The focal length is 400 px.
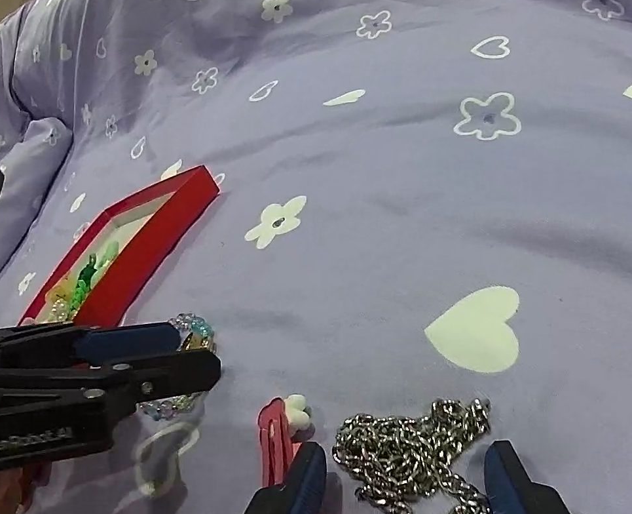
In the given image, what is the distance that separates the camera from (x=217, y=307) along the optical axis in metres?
0.212

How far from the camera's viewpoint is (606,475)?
0.078 m

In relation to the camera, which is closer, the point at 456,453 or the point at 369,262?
the point at 456,453

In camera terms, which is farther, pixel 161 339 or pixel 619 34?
pixel 619 34

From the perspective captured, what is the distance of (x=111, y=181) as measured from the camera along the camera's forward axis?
0.545m

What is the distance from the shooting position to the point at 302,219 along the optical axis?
0.235m

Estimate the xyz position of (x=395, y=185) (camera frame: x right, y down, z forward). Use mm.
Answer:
(42, -40, 218)

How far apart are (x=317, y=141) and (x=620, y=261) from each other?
22.5cm

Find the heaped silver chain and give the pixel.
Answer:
[411, 462]

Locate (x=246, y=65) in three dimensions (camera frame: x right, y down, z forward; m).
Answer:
(-0.102, -0.258, 0.494)

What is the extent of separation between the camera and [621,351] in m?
0.102

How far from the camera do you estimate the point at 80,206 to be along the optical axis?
559 mm

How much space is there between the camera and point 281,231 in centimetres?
23.6

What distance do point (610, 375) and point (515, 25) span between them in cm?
35.4

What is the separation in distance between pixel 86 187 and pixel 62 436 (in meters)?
0.615

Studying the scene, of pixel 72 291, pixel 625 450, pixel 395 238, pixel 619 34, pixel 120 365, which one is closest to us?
pixel 625 450

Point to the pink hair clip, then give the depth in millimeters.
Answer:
[276,439], 129 millimeters

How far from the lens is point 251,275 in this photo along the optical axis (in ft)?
0.720

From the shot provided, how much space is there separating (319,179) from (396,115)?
0.075 m
